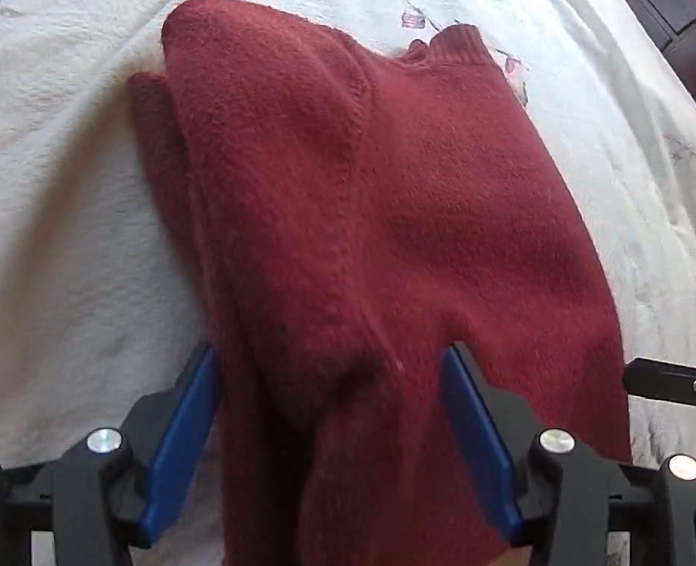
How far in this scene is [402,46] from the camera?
358 mm

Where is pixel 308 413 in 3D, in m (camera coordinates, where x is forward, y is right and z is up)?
(0.110, -0.009, -0.032)

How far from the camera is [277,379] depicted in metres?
0.112

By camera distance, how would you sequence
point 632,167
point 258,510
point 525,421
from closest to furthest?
point 525,421, point 258,510, point 632,167

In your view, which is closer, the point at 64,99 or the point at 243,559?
the point at 243,559

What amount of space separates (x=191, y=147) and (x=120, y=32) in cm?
13.6

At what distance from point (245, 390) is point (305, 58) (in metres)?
0.118

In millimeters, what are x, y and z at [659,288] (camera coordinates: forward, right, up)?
(399, 322, -13)

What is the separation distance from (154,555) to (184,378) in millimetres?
79

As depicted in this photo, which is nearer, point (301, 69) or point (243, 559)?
point (243, 559)

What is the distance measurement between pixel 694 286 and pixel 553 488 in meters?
0.567

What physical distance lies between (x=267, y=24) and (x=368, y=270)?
10.5 cm

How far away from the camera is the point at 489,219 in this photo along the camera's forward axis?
19.7 cm

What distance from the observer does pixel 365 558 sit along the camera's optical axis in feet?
0.342

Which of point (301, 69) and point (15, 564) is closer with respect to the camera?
point (15, 564)

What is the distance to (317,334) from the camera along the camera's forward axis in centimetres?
10.9

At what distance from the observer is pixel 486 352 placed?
0.166m

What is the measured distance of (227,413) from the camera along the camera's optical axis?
0.369ft

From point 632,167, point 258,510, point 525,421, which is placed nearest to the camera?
point 525,421

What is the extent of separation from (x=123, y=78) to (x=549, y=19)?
754 millimetres

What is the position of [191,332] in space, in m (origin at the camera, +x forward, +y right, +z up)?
(0.154, -0.054, -0.018)

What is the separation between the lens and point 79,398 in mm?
131

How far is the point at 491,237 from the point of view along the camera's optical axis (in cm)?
19.5
